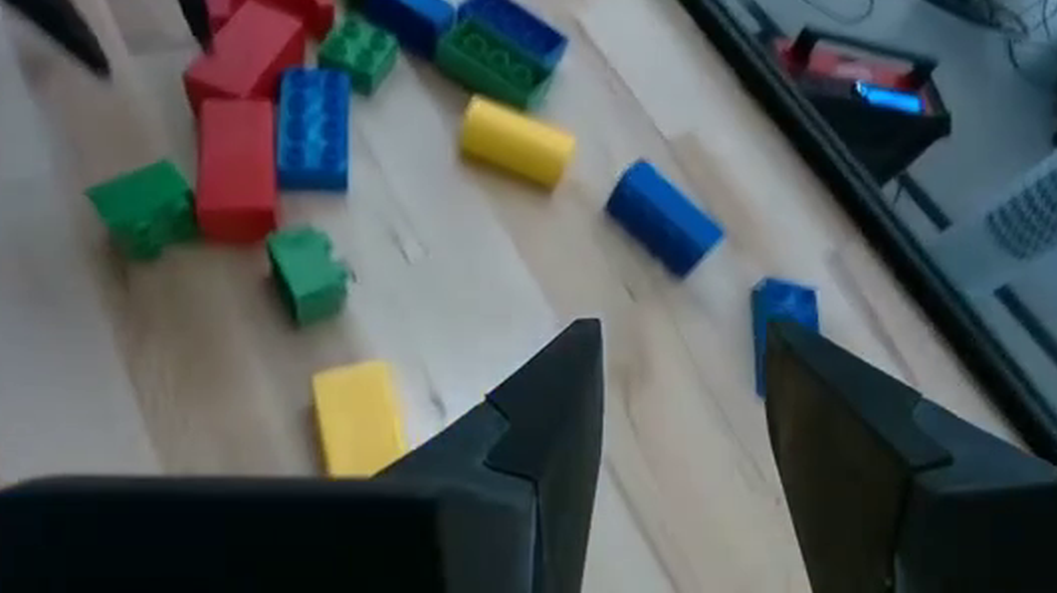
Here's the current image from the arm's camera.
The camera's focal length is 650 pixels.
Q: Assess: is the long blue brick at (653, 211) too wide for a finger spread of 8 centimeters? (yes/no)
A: no
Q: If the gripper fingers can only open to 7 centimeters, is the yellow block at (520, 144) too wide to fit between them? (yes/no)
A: no
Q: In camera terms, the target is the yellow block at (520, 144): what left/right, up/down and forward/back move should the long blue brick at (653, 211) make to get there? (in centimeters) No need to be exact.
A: 7 to the left, 4 up, 0 back
